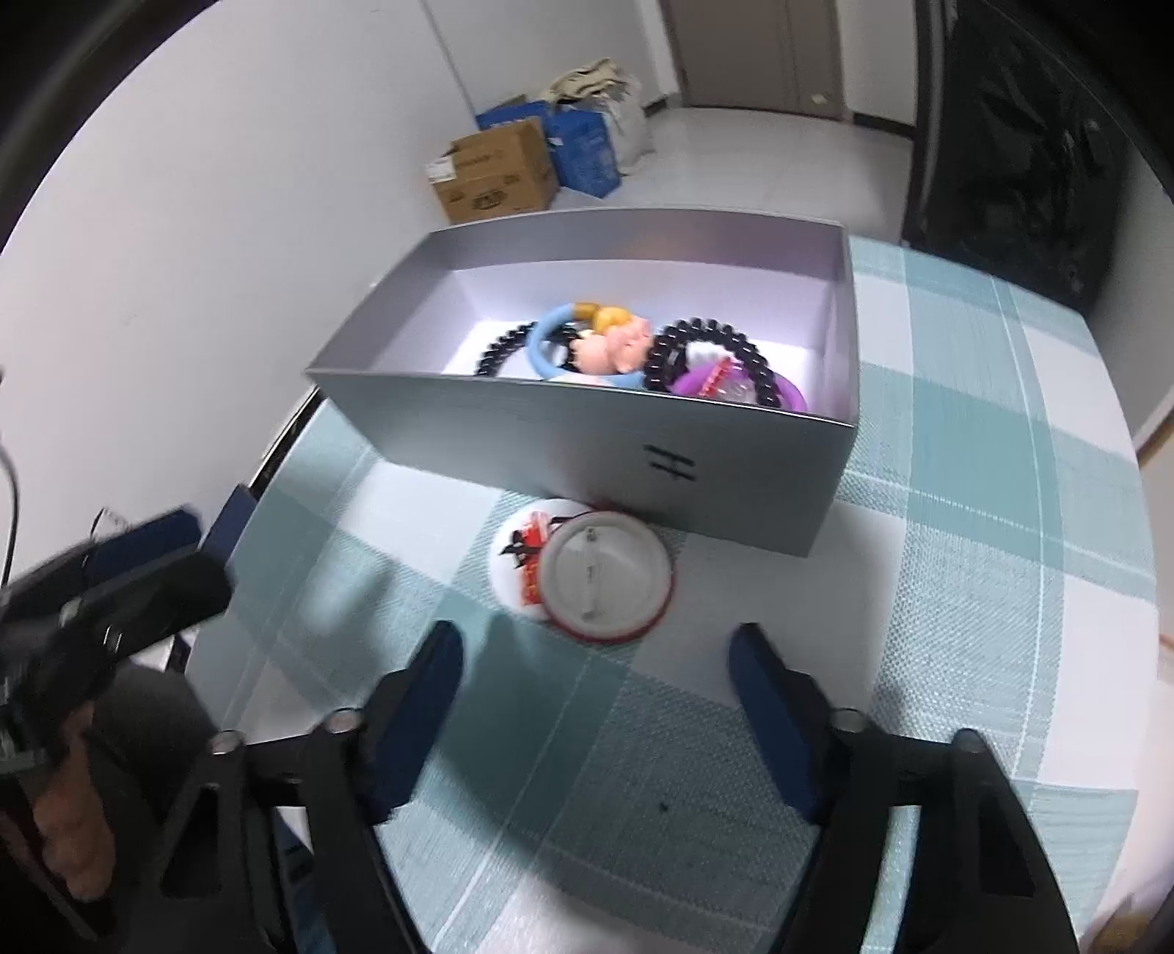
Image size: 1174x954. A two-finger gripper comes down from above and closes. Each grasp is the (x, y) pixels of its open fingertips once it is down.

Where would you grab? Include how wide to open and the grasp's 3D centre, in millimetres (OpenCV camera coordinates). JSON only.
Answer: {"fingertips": [[793, 391], [874, 386]], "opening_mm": 27, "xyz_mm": [71, -36, 120]}

